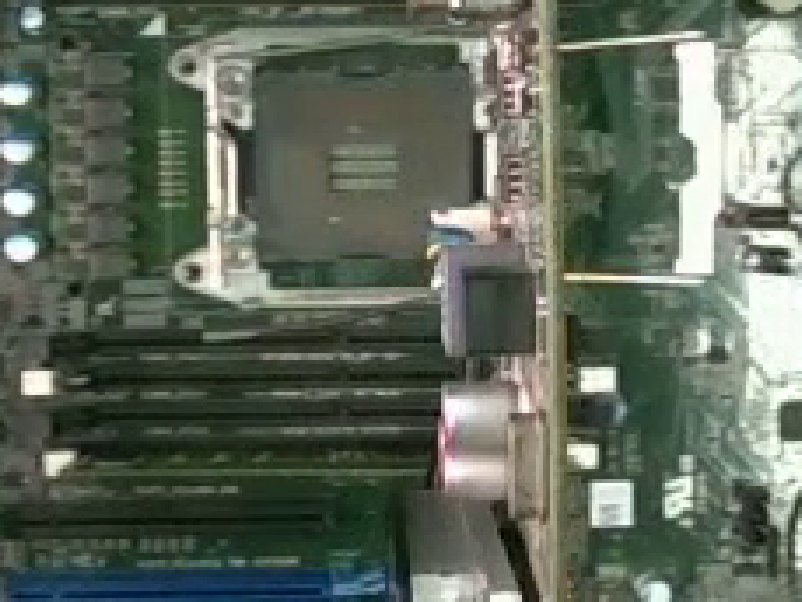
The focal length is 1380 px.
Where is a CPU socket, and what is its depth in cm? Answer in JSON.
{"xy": [337, 131], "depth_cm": 37.2}
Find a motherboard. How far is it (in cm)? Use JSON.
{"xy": [113, 330], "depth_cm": 37.5}
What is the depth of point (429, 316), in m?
0.378
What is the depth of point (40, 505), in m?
0.379
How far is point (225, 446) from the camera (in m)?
0.379
